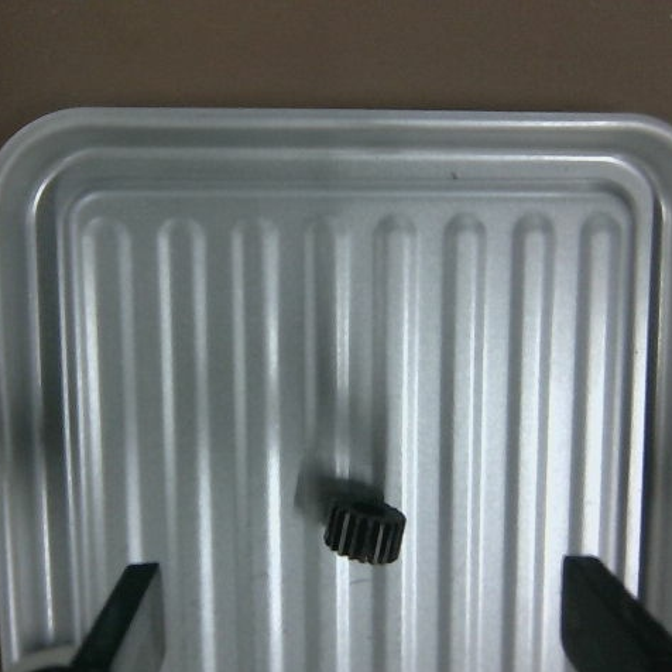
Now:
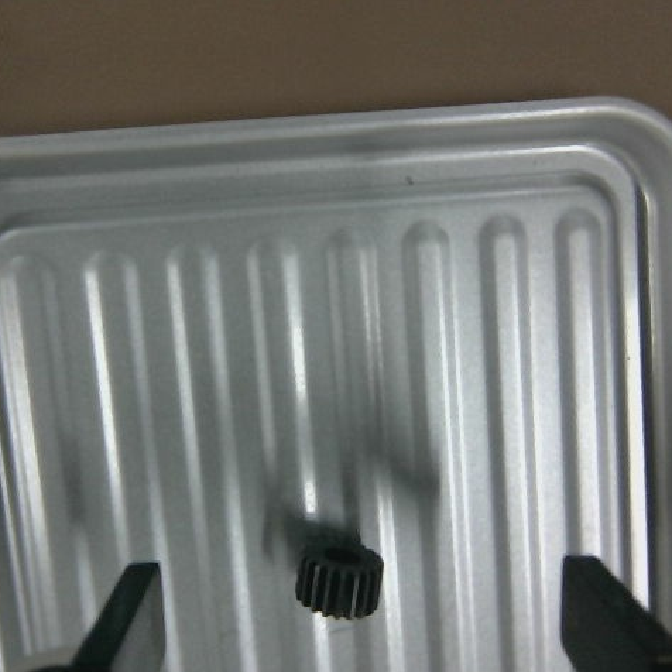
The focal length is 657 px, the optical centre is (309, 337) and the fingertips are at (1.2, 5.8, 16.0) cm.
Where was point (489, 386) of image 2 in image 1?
[511, 367]
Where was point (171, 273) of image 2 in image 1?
[235, 243]
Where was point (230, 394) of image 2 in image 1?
[279, 357]
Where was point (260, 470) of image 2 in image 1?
[299, 428]
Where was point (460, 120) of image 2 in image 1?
[503, 125]
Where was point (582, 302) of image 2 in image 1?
[599, 298]
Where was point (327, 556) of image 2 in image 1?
[355, 508]
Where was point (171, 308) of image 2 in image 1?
[232, 275]
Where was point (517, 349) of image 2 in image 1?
[538, 335]
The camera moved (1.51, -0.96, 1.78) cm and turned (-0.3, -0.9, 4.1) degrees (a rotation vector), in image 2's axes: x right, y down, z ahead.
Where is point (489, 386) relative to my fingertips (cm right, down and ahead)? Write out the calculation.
Match in image 1: (511, 367)
Lens distortion: small
With the camera's turn undone = (511, 367) rotated by (0.3, 0.9, -4.1) degrees = (524, 349)
Parallax in y = 349 − 386 = -37 px
Pixels from centre = 349 − 337 = 12 px
Depth = (focal length × move down − pixels from centre × move ahead) ÷ parallax = (657 × (-0.96) − 12 × 1.78) ÷ (-37) = (-630.72 − 21.36) ÷ (-37) = -652.08 ÷ (-37) = 17.6 cm
Right of the camera = (x − centre x) × depth ÷ focal length = (489 − 309) × 17.6 ÷ 657 = 4.8 cm
Down from the camera = (y − centre y) × depth ÷ focal length = (386 − 337) × 17.6 ÷ 657 = 1.3 cm
From the fingertips = (right, down, depth) − fingertips = (4.8, 1.3, 17.6) − (1.2, 5.8, 16.0) = (3.6, -4.5, 1.6) cm
If I closed now, would that point be between the fingertips? no
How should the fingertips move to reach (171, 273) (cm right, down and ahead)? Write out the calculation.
Match in image 1: (235, 243)
Lens distortion: small
With the camera's turn undone = (235, 243) rotated by (0.3, 0.9, -4.1) degrees = (239, 245)
Parallax in x = 239 − 171 = 68 px
Pixels from centre = 239 − 309 = -70 px
Depth = (focal length × move right − pixels from centre × move ahead) ÷ parallax = (657 × 1.51 − (-70) × 1.78) ÷ 68 = (992.07 − (-124.6)) ÷ 68 = 1116.67 ÷ 68 = 16.4 cm
Right of the camera = (x − centre x) × depth ÷ focal length = (171 − 309) × 16.4 ÷ 657 = -3.4 cm
Down from the camera = (y − centre y) × depth ÷ focal length = (273 − 337) × 16.4 ÷ 657 = -1.6 cm
From the fingertips = (right, down, depth) − fingertips = (-3.4, -1.6, 16.4) − (1.2, 5.8, 16.0) = (-4.6, -7.4, 0.4) cm
If I closed now, would that point be between the fingertips? no
